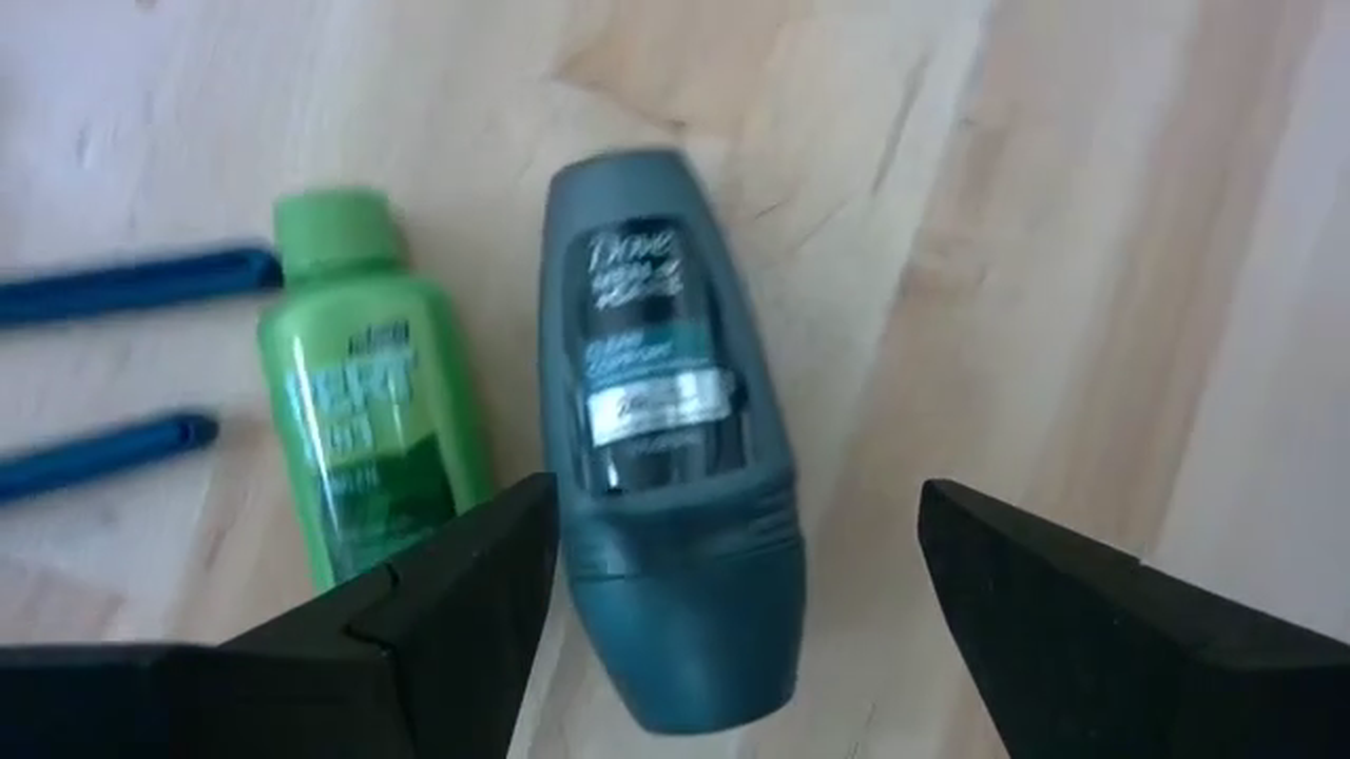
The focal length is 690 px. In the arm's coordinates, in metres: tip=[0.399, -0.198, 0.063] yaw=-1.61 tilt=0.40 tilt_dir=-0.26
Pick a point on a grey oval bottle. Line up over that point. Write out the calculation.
Grey oval bottle: at (671, 422)
Going straight down, the gripper lands at: (738, 500)
Offset right in the image ≈ -0.012 m
Offset up in the image ≈ 0.014 m
Image right, in the arm's axes = (cos(yaw), sin(yaw)) = (cos(-1.61), sin(-1.61)) = (-0.039, -0.999)
Image up, in the arm's axes = (-sin(yaw), cos(yaw)) = (0.999, -0.039)
Move = offset right × image right + offset up × image up = -0.012 × (-0.039, -0.999) + 0.014 × (0.999, -0.039) = (0.014, 0.011) m
New position = tip + move = (0.399, -0.198) + (0.014, 0.011) = (0.413, -0.187) m
Distance to move = √(0.014² + 0.011²) = 0.018 m
Lined up before moving (within 0.02 m)? 0.018 < 0.02, so yes
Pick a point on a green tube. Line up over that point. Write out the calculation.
Green tube: at (363, 401)
Going straight down, the gripper lands at: (738, 500)
Offset right in the image ≈ -0.068 m
Offset up in the image ≈ 0.017 m
Image right, in the arm's axes = (cos(yaw), sin(yaw)) = (cos(-1.61), sin(-1.61)) = (-0.039, -0.999)
Image up, in the arm's axes = (-sin(yaw), cos(yaw)) = (0.999, -0.039)
Move = offset right × image right + offset up × image up = -0.068 × (-0.039, -0.999) + 0.017 × (0.999, -0.039) = (0.020, 0.067) m
New position = tip + move = (0.399, -0.198) + (0.020, 0.067) = (0.419, -0.131) m
Distance to move = √(0.020² + 0.067²) = 0.070 m
Lined up before moving (within 0.02 m)? 0.070 ≥ 0.02, so no
